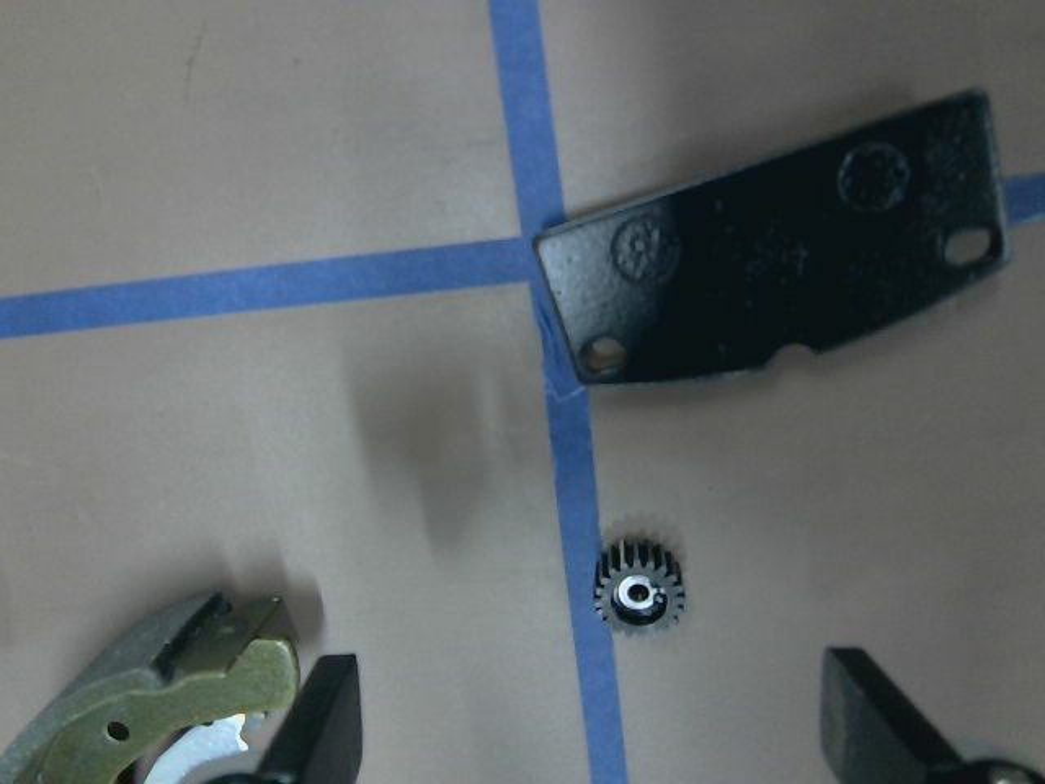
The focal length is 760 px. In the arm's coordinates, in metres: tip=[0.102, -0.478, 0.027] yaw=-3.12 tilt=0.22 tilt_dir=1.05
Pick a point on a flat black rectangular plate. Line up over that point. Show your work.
Flat black rectangular plate: pixel (782, 245)
Spot straight below the gripper: (589, 600)
Offset right in the picture ≈ 0.037 m
Offset up in the picture ≈ 0.087 m
Picture right, in the arm's axes = (cos(yaw), sin(yaw)) = (cos(-3.12), sin(-3.12)) = (-1.000, -0.022)
Picture up, in the arm's axes = (-sin(yaw), cos(yaw)) = (0.022, -1.000)
Move = offset right * picture right + offset up * picture up = 0.037 * (-1.000, -0.022) + 0.087 * (0.022, -1.000) = (-0.035, -0.088) m
Target = tip + move = (0.102, -0.478) + (-0.035, -0.088) = (0.067, -0.566) m
Length of the move = sqrt((-0.035)^2 + (-0.088)^2) = 0.095 m
Lined up before the move (within 0.02 m)? 0.095 >= 0.02, so no
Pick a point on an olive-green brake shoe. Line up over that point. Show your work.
Olive-green brake shoe: pixel (146, 719)
Spot straight below the gripper: (589, 600)
Offset right in the picture ≈ -0.104 m
Offset up in the picture ≈ -0.023 m
Picture right, in the arm's axes = (cos(yaw), sin(yaw)) = (cos(-3.12), sin(-3.12)) = (-1.000, -0.022)
Picture up, in the arm's axes = (-sin(yaw), cos(yaw)) = (0.022, -1.000)
Move = offset right * picture right + offset up * picture up = -0.104 * (-1.000, -0.022) + (-0.023) * (0.022, -1.000) = (0.103, 0.025) m
Target = tip + move = (0.102, -0.478) + (0.103, 0.025) = (0.205, -0.453) m
Length of the move = sqrt(0.103^2 + 0.025^2) = 0.106 m
Lined up before the move (within 0.02 m)? 0.106 >= 0.02, so no
